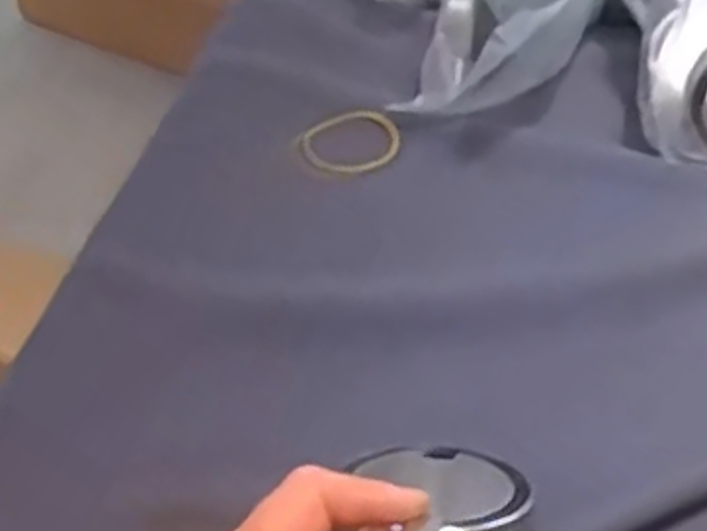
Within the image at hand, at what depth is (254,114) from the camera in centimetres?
57.9

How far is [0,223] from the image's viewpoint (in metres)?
1.27

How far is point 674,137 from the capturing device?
543 millimetres

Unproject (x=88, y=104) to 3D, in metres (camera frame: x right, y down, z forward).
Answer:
(-0.342, -0.209, 1.437)

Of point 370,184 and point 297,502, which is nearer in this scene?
point 297,502

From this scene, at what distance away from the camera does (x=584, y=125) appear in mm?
577

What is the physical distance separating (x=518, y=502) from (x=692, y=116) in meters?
0.25

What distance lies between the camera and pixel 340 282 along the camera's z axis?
0.50 m

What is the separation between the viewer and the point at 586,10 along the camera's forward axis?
559 millimetres

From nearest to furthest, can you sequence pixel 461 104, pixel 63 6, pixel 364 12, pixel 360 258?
pixel 360 258 → pixel 461 104 → pixel 364 12 → pixel 63 6

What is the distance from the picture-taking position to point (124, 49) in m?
1.70

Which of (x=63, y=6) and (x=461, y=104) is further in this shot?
(x=63, y=6)

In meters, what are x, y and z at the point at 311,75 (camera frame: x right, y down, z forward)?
(-0.023, -0.107, 0.617)

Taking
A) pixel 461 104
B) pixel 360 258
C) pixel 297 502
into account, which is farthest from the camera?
pixel 461 104

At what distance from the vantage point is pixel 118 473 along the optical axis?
0.43 meters

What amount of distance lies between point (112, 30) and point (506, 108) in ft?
4.00

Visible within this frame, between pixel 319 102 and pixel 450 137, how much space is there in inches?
3.20

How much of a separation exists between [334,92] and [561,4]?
6.02 inches

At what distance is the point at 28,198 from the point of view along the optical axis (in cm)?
134.1

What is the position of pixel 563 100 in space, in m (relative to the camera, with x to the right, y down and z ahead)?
(0.114, -0.090, 0.591)

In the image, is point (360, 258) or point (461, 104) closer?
point (360, 258)

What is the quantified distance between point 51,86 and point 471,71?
0.99m

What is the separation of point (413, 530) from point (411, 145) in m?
0.26
